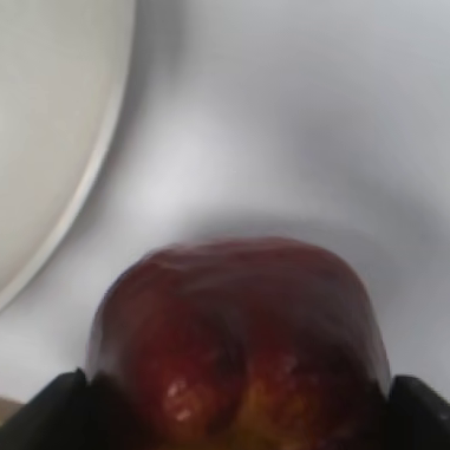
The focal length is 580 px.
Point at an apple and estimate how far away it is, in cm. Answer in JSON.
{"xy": [241, 391], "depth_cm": 9.0}
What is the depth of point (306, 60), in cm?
15.5
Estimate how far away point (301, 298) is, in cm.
10.3
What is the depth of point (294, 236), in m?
0.17
